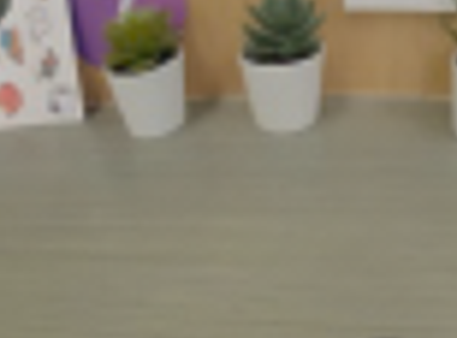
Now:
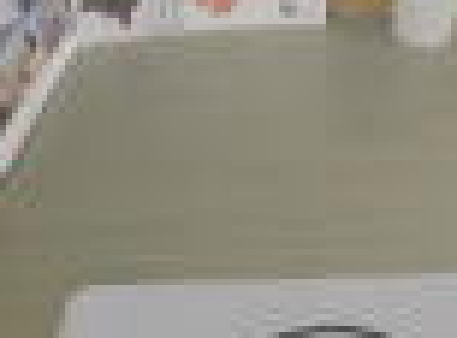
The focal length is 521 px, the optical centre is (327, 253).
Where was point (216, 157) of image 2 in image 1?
out of view
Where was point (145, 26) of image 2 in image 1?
out of view
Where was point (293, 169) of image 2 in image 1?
out of view
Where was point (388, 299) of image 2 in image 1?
out of view
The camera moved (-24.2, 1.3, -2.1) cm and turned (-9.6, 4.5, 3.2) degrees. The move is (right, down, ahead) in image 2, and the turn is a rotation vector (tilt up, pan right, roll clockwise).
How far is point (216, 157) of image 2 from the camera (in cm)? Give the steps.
Match in image 1: out of view, so can't triangulate
Estimated depth ≈ 29.6 cm
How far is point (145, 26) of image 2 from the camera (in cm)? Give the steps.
Match in image 1: out of view, so can't triangulate
Estimated depth ≈ 37.1 cm
